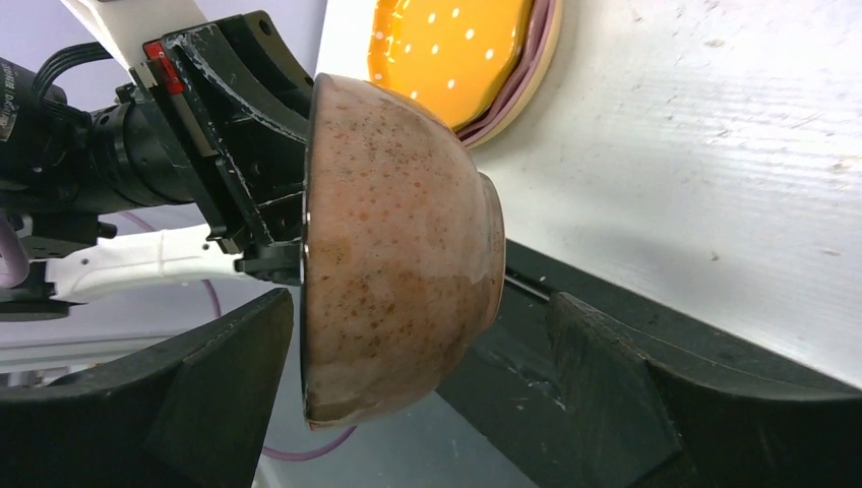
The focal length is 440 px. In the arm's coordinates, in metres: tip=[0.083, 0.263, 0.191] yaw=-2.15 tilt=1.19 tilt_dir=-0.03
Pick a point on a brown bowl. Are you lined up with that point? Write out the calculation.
Brown bowl: at (403, 236)
Where the gripper would land if lowered vertically: (671, 281)
Offset right in the image ≈ 0.023 m, after correcting for the viewing angle (in raw pixels, the point is left of the landing spot)
Offset up in the image ≈ 0.018 m
Image right, in the arm's axes = (cos(yaw), sin(yaw)) = (cos(-2.15), sin(-2.15)) = (-0.547, -0.837)
Image up, in the arm's axes = (-sin(yaw), cos(yaw)) = (0.837, -0.547)
Move = offset right · image right + offset up · image up = 0.023 · (-0.547, -0.837) + 0.018 · (0.837, -0.547) = (0.002, -0.029) m
Goal = tip + move = (0.083, 0.263) + (0.002, -0.029) = (0.085, 0.234) m
Distance to move = √(0.002² + (-0.029)²) = 0.029 m
Lined up (within 0.02 m)? 0.029 ≥ 0.02, so no
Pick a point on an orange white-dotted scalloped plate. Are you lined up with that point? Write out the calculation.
Orange white-dotted scalloped plate: at (444, 48)
Where the gripper would land if lowered vertically: (671, 281)
Offset right in the image ≈ -0.160 m
Offset up in the image ≈ 0.194 m
Image right, in the arm's axes = (cos(yaw), sin(yaw)) = (cos(-2.15), sin(-2.15)) = (-0.547, -0.837)
Image up, in the arm's axes = (-sin(yaw), cos(yaw)) = (0.837, -0.547)
Move = offset right · image right + offset up · image up = -0.160 · (-0.547, -0.837) + 0.194 · (0.837, -0.547) = (0.250, 0.028) m
Goal = tip + move = (0.083, 0.263) + (0.250, 0.028) = (0.333, 0.291) m
Distance to move = √(0.250² + 0.028²) = 0.252 m
Lined up (within 0.02 m)? 0.252 ≥ 0.02, so no
